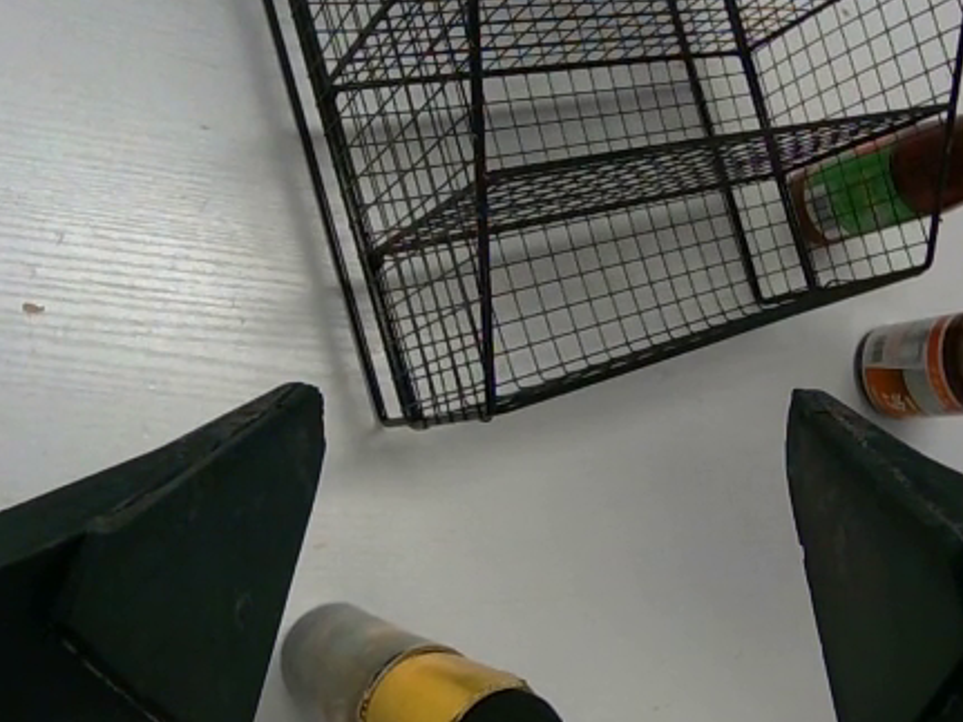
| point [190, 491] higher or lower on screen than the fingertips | lower |
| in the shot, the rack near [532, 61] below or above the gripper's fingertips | above |
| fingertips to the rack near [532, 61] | 34.7 cm |
